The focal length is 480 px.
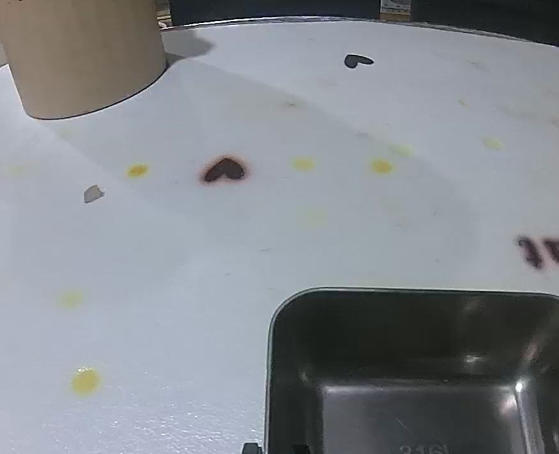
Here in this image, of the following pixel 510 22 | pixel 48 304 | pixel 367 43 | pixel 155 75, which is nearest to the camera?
pixel 48 304

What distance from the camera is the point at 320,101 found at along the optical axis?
0.371 m

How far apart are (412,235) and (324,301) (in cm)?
10.3

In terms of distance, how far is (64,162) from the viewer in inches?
13.22

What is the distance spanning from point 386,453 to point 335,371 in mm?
43

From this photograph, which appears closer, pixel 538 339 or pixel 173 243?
pixel 538 339

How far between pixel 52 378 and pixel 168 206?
0.412 ft

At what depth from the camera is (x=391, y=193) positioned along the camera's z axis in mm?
293

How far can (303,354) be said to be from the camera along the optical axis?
19.7 centimetres

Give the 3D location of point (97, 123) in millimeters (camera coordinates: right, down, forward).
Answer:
(-148, -92, 371)

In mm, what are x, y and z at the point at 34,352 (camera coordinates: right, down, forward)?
(-129, 60, 220)

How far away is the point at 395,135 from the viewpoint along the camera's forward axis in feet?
1.108

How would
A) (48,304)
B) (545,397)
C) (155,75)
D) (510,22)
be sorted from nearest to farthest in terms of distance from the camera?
(545,397)
(48,304)
(155,75)
(510,22)

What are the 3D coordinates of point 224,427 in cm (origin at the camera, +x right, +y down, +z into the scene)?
(-2.4, 8.5, 19.0)

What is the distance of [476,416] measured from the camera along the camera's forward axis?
187 mm

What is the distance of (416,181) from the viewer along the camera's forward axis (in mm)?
301

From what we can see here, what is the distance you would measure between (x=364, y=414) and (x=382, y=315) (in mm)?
45

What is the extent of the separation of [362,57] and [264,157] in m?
0.184

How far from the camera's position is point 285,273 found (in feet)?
0.818

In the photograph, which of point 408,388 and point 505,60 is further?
point 505,60

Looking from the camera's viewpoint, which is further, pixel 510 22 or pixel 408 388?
pixel 510 22

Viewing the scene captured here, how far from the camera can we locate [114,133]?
1.170 feet

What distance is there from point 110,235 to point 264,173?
10.4cm
